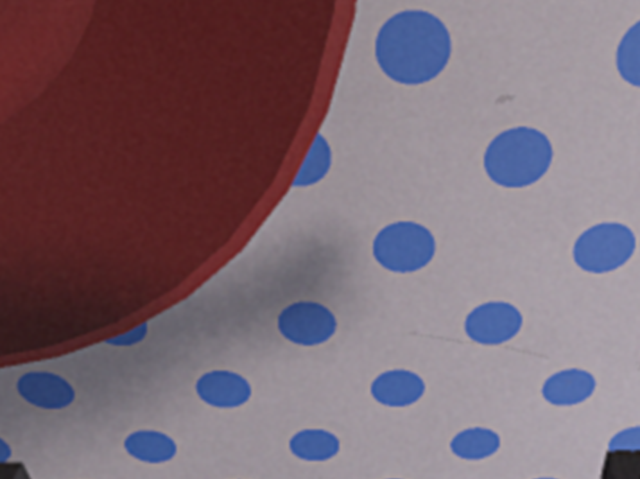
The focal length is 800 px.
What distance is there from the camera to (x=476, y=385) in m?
0.194

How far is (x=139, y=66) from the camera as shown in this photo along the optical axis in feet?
0.464

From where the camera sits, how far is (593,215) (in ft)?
0.538

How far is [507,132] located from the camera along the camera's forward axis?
154 millimetres

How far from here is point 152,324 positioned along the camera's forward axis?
0.186 meters

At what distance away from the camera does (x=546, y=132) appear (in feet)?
0.505

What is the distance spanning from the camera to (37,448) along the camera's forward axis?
21.3cm

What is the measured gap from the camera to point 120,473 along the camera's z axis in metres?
0.218
